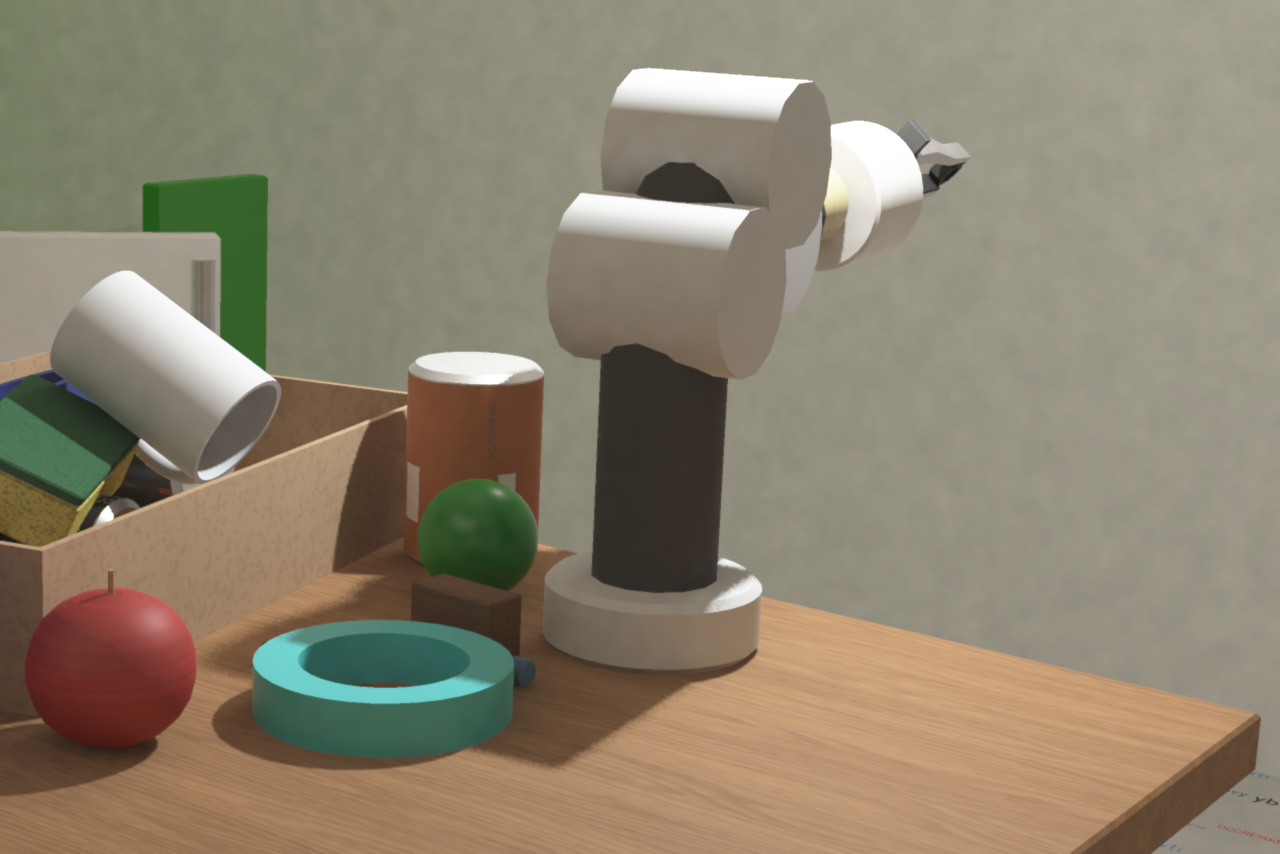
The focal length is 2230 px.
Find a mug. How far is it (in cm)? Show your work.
Pixel: (164, 379)
Edge pixels: (68, 314), (248, 450)
Size in the image = √((248 − 68)² + (450 − 314)²) = 226 px
Real size ≈ 11.6 cm
Distance from the camera = focal length × real size ÷ size in the image = 2230 × 11.6 ÷ 226 = 114.5 cm
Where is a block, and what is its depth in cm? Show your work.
Pixel: (469, 608)
Edge pixels: (411, 595), (520, 625)
Size in the image = √((520 − 411)² + (625 − 595)²) = 113 px
Real size ≈ 5.6 cm
Distance from the camera = focal length × real size ÷ size in the image = 2230 × 5.6 ÷ 113 = 110.5 cm
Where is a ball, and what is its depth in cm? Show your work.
Pixel: (478, 534)
Edge pixels: (421, 521), (537, 542)
Size in the image = √((537 − 421)² + (542 − 521)²) = 118 px
Real size ≈ 6.0 cm
Distance from the camera = focal length × real size ÷ size in the image = 2230 × 6.0 ÷ 118 = 113.4 cm
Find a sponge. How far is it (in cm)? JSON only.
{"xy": [56, 460], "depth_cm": 108.5}
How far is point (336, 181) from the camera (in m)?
4.094
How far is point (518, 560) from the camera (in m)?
1.141
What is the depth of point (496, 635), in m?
1.055
